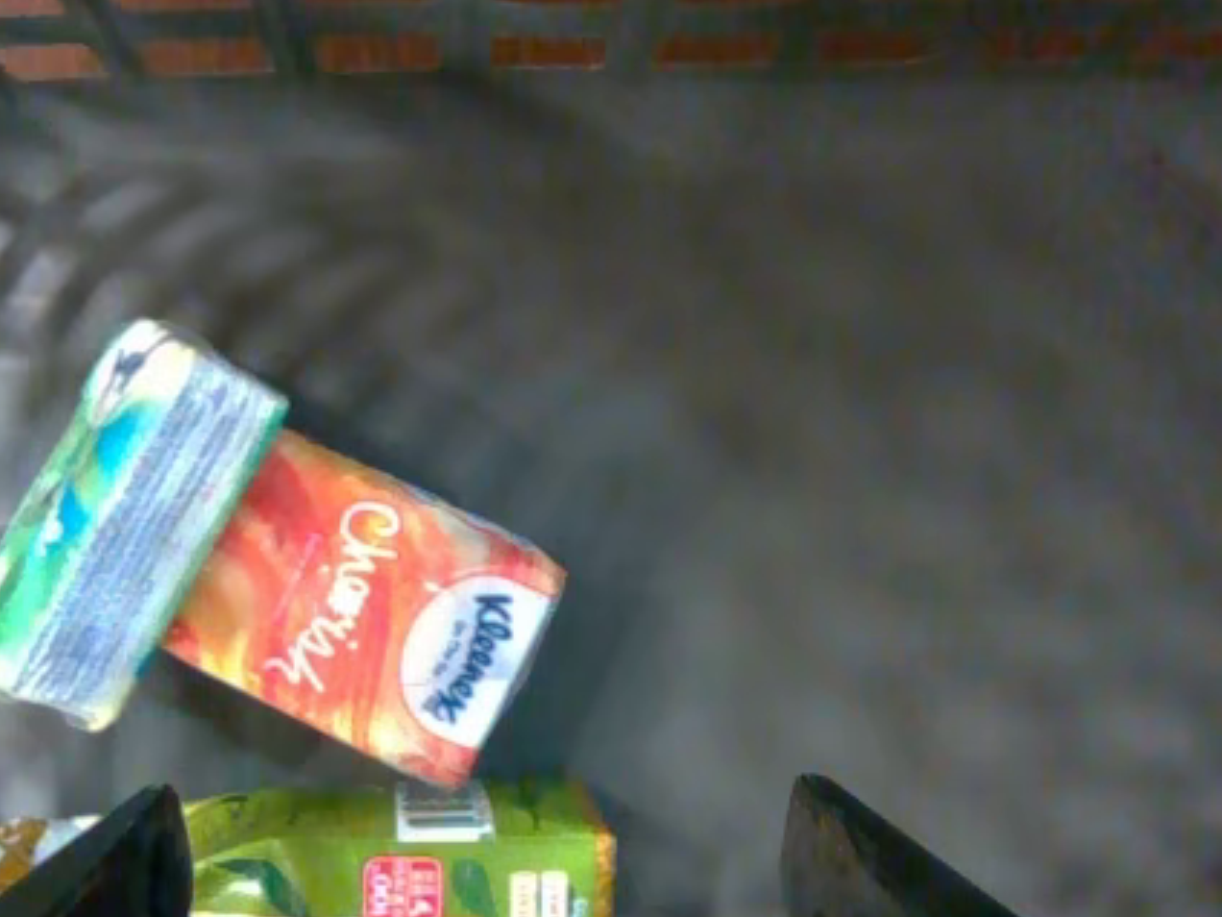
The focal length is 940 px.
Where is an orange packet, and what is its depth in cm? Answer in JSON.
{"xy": [370, 601], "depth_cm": 19.6}
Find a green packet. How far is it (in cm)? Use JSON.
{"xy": [410, 901], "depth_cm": 17.6}
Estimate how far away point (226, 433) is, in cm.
18.1
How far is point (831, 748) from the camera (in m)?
0.23
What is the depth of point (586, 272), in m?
0.23
